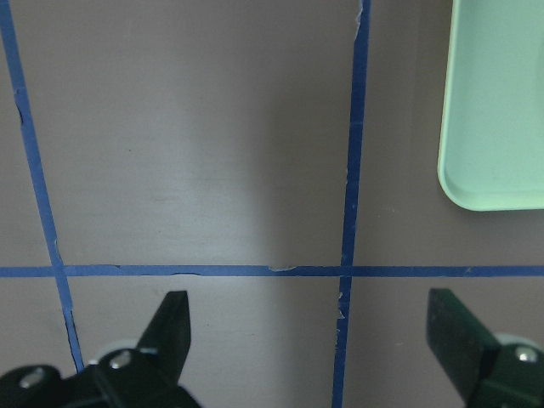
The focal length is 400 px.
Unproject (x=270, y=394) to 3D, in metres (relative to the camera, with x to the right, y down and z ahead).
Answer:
(-0.008, 0.180, 0.372)

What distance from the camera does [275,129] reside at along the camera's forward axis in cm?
29.0

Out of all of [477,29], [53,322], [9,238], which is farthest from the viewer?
[53,322]

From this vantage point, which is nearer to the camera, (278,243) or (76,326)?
(278,243)

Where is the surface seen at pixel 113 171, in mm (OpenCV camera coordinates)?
(-126, -24, 302)

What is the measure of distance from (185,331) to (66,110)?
222mm

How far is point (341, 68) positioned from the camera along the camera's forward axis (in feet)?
0.902

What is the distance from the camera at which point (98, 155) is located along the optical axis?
0.298 meters

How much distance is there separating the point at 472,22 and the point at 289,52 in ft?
0.403

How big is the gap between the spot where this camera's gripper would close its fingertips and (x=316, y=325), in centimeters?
20.0

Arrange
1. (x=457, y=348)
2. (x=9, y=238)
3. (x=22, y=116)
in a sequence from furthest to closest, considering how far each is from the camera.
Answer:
(x=9, y=238) > (x=22, y=116) > (x=457, y=348)

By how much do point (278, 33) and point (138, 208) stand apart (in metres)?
0.167

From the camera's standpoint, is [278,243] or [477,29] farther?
[278,243]

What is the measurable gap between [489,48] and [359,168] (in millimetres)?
118

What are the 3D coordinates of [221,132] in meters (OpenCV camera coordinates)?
(-0.042, -0.051, 0.291)

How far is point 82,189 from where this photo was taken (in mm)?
307

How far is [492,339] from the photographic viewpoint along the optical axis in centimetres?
10.9

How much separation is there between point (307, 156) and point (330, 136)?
0.88 inches

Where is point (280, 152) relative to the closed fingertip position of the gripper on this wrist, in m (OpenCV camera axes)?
(-0.010, -0.076, 0.136)

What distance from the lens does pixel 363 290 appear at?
334mm

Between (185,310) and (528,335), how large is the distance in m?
0.336

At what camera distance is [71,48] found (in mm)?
273

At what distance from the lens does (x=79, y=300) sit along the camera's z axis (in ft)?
1.117

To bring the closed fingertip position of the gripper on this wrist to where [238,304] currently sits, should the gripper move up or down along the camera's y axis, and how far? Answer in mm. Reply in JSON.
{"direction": "down", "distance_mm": 49}

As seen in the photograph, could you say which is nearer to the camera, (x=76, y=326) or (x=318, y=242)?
(x=318, y=242)

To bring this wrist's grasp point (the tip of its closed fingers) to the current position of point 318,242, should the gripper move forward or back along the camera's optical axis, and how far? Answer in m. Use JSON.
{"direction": "forward", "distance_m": 0.160}

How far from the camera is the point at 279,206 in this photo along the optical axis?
12.18 inches
